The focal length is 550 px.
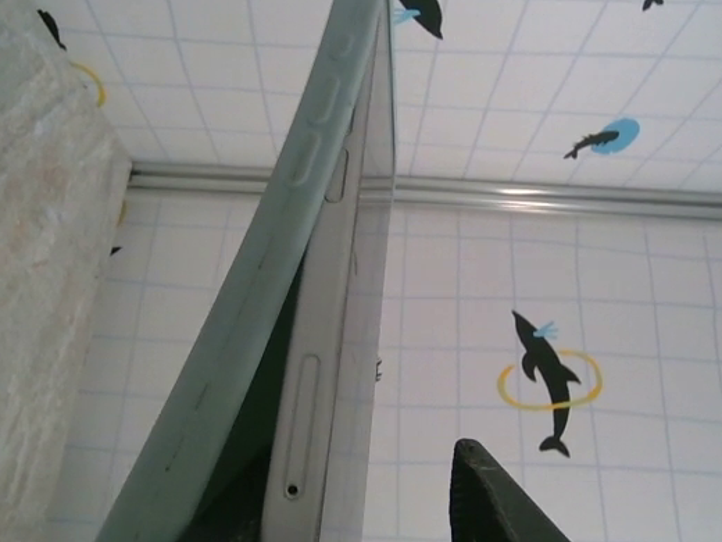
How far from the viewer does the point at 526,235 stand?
30.10 inches

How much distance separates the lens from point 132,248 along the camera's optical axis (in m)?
0.74

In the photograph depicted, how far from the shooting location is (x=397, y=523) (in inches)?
24.59

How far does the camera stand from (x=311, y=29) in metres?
0.54

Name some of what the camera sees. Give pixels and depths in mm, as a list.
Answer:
- grey-green phone case (254, 309): 83 mm

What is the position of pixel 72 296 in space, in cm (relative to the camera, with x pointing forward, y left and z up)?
(57.8, 30.7, -2.7)

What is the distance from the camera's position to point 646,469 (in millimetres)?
655

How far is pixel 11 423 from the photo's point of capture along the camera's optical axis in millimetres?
480

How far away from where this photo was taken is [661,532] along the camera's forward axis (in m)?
0.63

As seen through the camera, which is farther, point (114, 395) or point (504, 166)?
point (504, 166)

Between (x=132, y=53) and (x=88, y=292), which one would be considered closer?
(x=132, y=53)

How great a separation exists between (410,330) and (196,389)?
25.28 inches

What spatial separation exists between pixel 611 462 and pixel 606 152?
0.39 metres

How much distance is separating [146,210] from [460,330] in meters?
0.46

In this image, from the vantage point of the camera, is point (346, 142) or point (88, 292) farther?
point (88, 292)

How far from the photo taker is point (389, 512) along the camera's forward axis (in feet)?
2.06

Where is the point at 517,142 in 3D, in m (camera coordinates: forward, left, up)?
(0.681, -0.195, 0.160)
